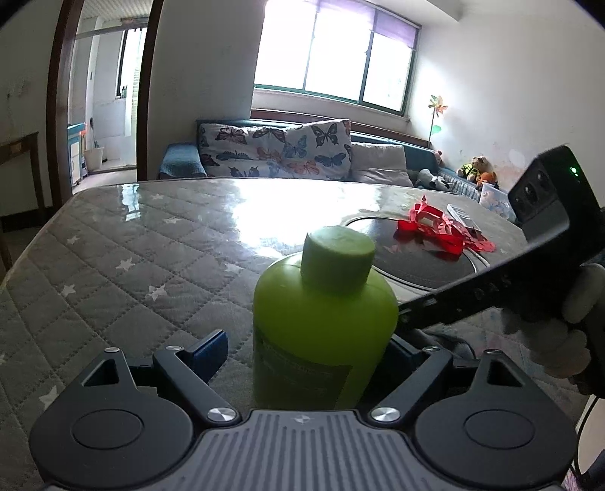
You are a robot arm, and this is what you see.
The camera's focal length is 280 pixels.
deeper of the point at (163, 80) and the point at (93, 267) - The point at (163, 80)
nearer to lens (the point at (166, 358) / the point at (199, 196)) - The point at (166, 358)
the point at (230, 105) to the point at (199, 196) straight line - 5.4 feet
